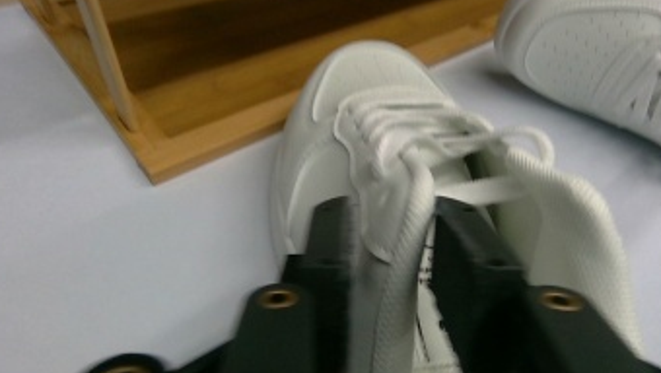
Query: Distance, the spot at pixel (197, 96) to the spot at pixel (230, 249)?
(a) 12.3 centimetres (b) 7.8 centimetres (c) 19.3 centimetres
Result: (a)
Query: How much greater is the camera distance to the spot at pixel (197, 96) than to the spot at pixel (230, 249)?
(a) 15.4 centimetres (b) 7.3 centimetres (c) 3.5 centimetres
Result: (b)
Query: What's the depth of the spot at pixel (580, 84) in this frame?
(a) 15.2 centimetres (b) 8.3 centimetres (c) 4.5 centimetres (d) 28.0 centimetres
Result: (d)
